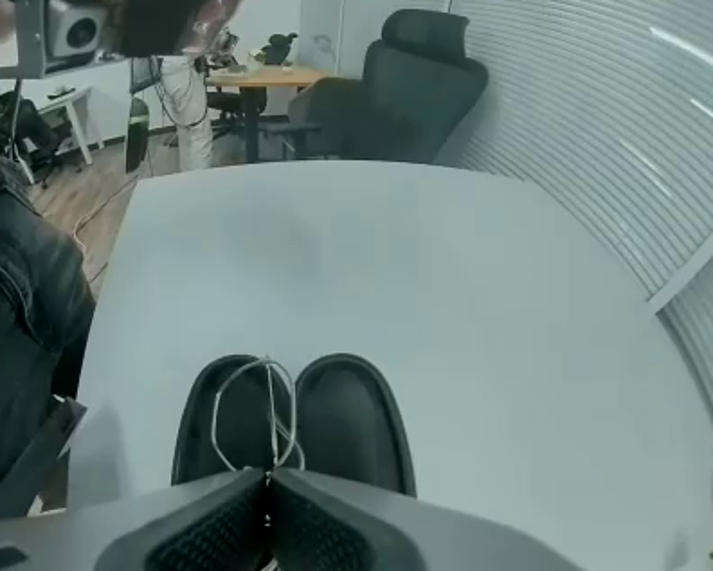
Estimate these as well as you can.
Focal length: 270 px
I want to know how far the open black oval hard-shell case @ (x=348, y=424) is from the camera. 6.7 inches.
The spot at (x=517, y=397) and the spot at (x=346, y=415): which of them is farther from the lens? The spot at (x=517, y=397).
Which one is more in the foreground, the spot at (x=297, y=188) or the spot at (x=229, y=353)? The spot at (x=229, y=353).
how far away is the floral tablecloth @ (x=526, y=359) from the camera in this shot Can't see any floral tablecloth.
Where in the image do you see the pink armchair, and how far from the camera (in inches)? No pink armchair visible.
